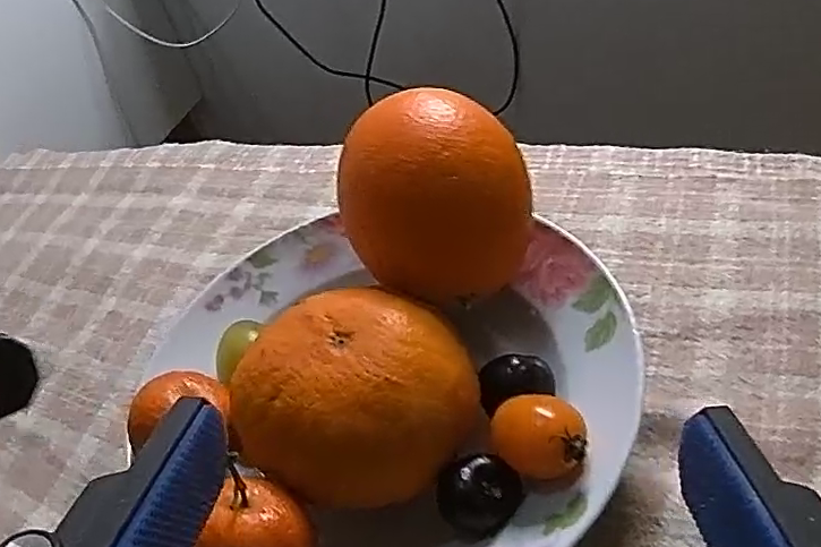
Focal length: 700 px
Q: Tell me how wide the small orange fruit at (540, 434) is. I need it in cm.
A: 3 cm.
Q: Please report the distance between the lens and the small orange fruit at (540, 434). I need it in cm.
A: 18 cm.
